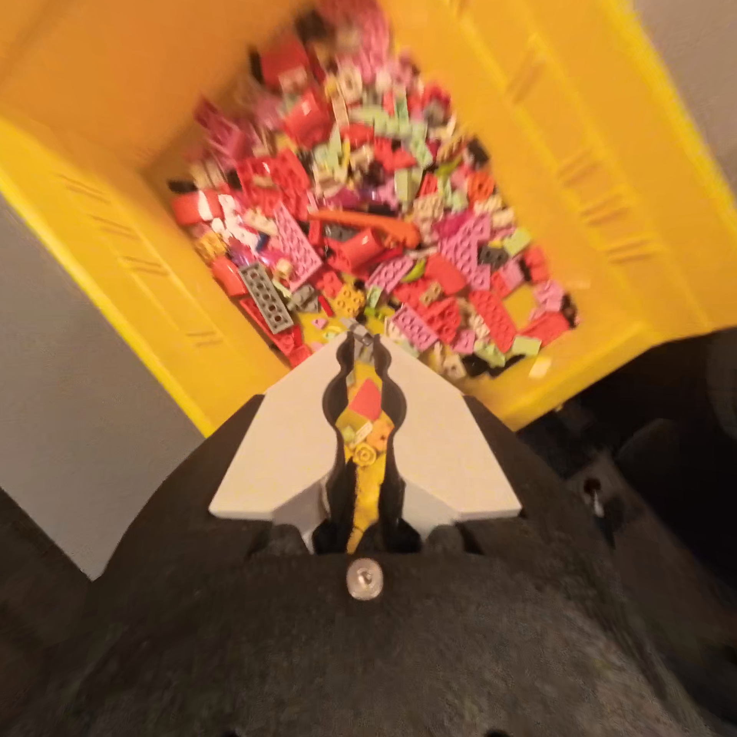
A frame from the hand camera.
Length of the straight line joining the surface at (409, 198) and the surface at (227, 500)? approx. 0.192 meters
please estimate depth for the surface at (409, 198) approx. 0.192 meters
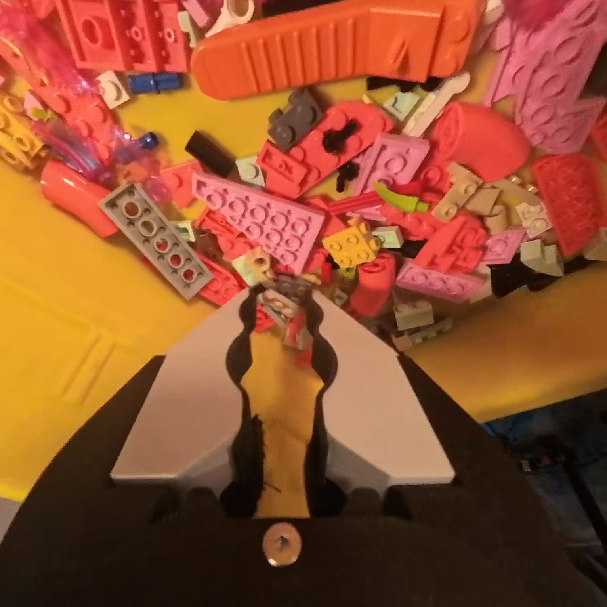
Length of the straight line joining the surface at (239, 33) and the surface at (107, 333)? approx. 0.099 meters
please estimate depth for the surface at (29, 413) approx. 0.084 meters
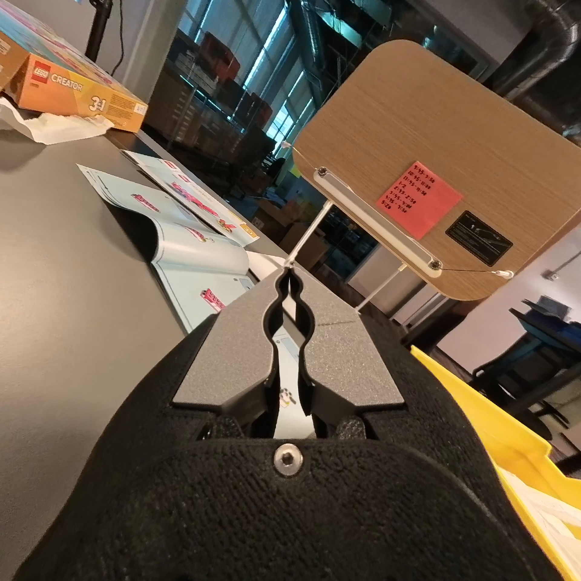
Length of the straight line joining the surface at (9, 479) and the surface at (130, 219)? approx. 0.236 meters
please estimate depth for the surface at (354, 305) approx. 3.373 meters
